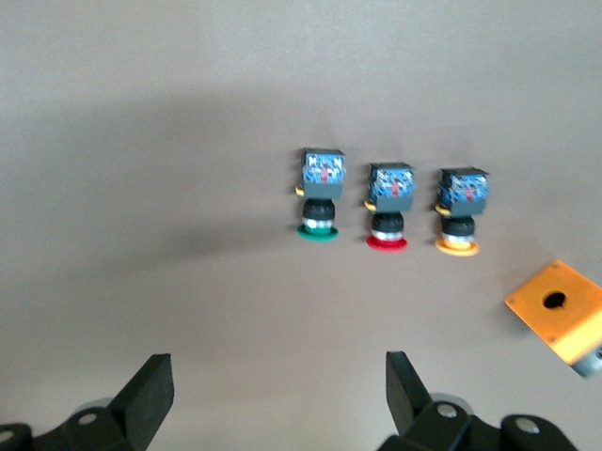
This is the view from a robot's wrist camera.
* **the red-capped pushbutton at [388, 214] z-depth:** 32.6 centimetres
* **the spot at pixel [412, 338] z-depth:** 41.5 centimetres
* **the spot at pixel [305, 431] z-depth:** 46.1 centimetres
